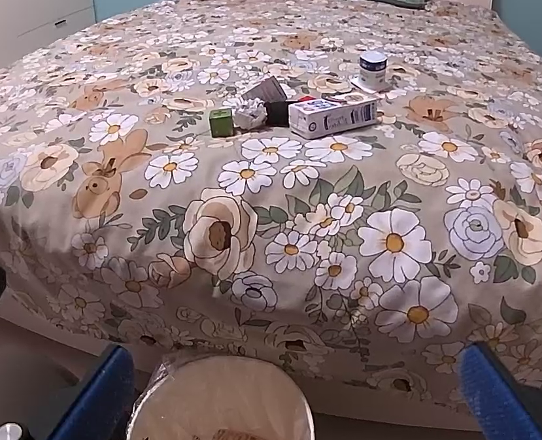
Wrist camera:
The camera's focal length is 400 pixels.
the spot at pixel [541, 355] depth estimate (cm): 35.4
measured depth of the spot at pixel [409, 217] (cm): 39.1
range the spot at pixel [71, 80] to the spot at pixel [60, 200] (cm): 50.9
depth gap the spot at pixel [71, 80] vs the spot at pixel [60, 200] (cm): 35.9
distance from camera to the spot at pixel [374, 92] (cm): 70.0
closest to lens, the spot at pixel [220, 367] or the spot at pixel [303, 314]: spot at pixel [303, 314]
